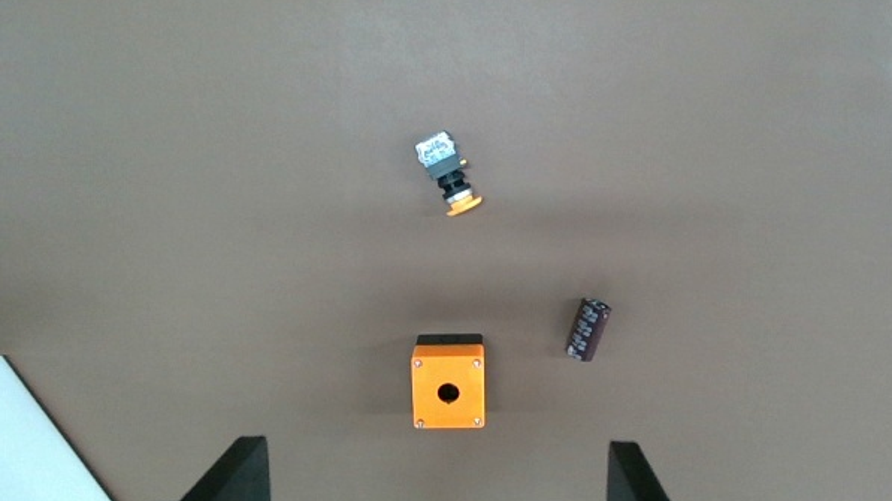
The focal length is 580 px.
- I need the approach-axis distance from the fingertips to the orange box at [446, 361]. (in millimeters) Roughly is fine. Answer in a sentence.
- I'd say 400 millimeters.
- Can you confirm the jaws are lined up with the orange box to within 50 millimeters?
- no
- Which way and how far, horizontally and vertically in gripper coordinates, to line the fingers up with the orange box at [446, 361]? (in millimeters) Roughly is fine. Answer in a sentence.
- You'd move 21 millimeters left and 102 millimeters down.
